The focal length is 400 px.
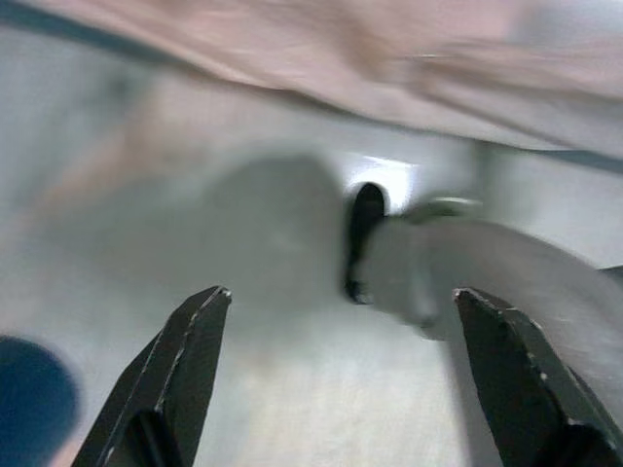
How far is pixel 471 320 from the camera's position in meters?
0.11

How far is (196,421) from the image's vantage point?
0.08 m

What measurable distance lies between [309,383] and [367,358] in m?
0.11

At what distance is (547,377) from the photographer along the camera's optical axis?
0.245ft

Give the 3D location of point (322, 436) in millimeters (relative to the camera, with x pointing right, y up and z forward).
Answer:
(17, -357, 689)

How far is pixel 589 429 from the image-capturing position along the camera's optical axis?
0.216 ft

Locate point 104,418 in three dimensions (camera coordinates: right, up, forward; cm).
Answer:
(-3.6, -3.2, 6.8)

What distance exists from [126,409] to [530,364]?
76 mm

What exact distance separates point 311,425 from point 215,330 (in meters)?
0.66

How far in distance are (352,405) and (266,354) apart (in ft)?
0.60

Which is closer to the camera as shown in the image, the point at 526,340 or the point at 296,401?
the point at 526,340

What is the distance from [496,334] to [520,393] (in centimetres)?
1.5

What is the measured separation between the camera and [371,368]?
0.68 metres

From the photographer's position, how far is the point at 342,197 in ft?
1.95

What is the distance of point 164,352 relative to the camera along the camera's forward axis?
7.8 cm

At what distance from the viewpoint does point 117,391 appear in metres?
0.07

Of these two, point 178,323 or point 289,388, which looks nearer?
point 178,323

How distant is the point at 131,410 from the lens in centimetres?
6.7

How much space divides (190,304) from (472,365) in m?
0.08

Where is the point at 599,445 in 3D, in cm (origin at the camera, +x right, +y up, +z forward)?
(4.5, -3.3, 6.2)

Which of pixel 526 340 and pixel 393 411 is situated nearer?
pixel 526 340
